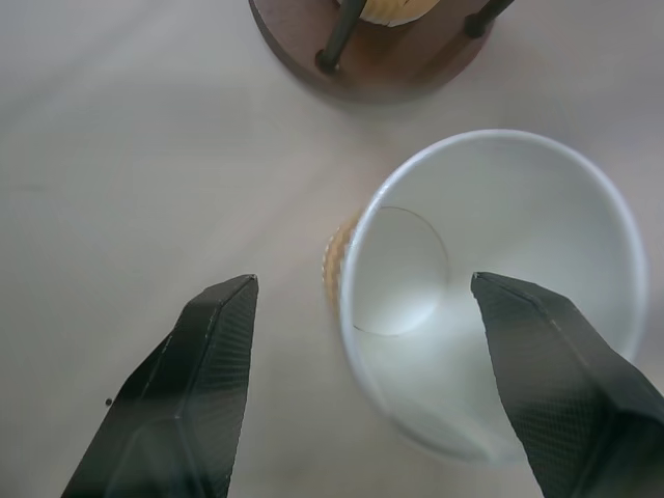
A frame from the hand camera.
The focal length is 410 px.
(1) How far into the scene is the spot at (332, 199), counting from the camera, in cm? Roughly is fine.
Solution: 16 cm.
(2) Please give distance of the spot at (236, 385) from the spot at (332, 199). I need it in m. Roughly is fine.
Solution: 0.10 m.
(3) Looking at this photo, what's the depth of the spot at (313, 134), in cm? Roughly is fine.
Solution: 16 cm.
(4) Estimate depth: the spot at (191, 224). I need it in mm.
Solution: 155 mm.
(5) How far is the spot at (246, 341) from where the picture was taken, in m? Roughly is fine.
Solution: 0.09 m.
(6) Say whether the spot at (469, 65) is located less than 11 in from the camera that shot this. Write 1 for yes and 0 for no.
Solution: 1
